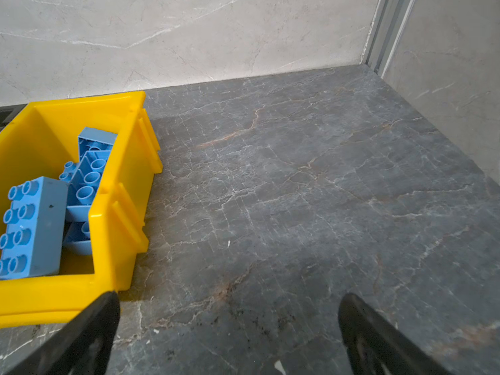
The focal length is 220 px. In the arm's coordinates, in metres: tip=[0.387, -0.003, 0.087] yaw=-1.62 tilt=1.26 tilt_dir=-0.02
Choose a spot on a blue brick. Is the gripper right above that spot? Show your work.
Blue brick: at (30, 241)
Where the gripper would land: (238, 344)
Offset right in the picture: about -0.134 m
Offset up in the picture: about 0.046 m
Picture right, in the arm's axes = (cos(yaw), sin(yaw)) = (cos(-1.62), sin(-1.62)) = (-0.049, -0.999)
Picture up, in the arm's axes = (-sin(yaw), cos(yaw)) = (0.999, -0.049)
Move = offset right * picture right + offset up * picture up = -0.134 * (-0.049, -0.999) + 0.046 * (0.999, -0.049) = (0.053, 0.132) m
New position = tip + move = (0.387, -0.003) + (0.053, 0.132) = (0.440, 0.129) m
Length of the move = sqrt(0.053^2 + 0.132^2) = 0.142 m
Lined up (within 0.02 m)? 0.142 >= 0.02, so no
